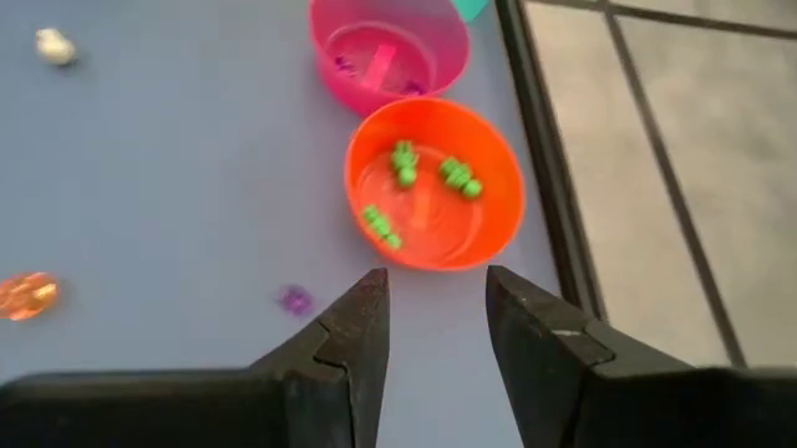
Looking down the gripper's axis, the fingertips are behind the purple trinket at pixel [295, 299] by five inches.
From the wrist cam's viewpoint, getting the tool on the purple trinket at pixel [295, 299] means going down.
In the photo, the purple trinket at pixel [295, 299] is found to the left of the gripper.
